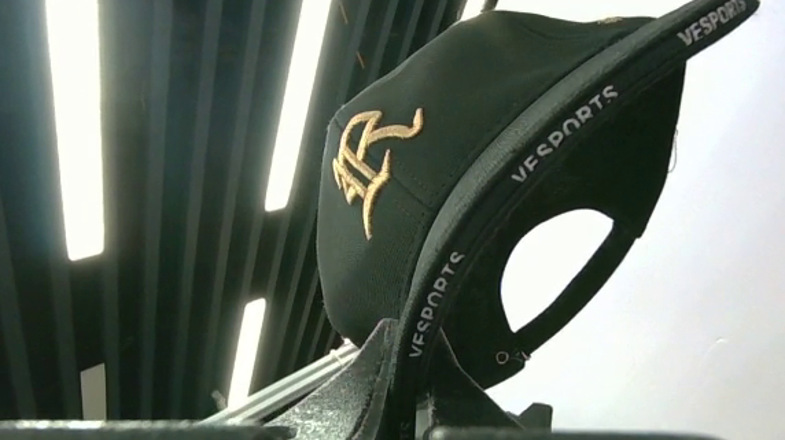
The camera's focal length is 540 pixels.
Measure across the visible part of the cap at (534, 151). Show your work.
True size: about 8.8 cm
Edges: (385, 76), (652, 211)
Size in pixels = sqrt((652 - 385)^2 + (211 - 76)^2) = 299 px
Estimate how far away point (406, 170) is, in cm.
12.3
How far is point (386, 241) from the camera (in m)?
0.127
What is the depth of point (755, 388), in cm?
62.5
